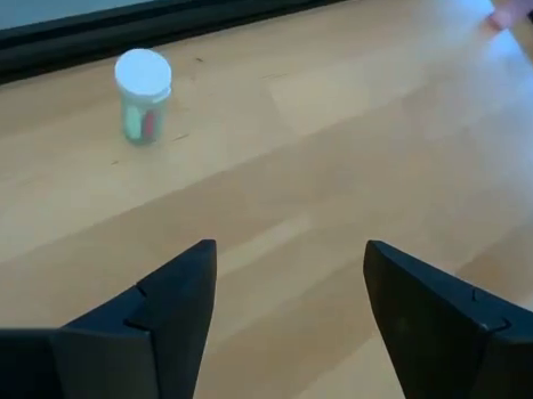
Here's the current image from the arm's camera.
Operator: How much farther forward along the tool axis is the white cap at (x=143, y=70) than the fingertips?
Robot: 92 mm
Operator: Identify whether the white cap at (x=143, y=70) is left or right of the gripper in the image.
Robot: Left
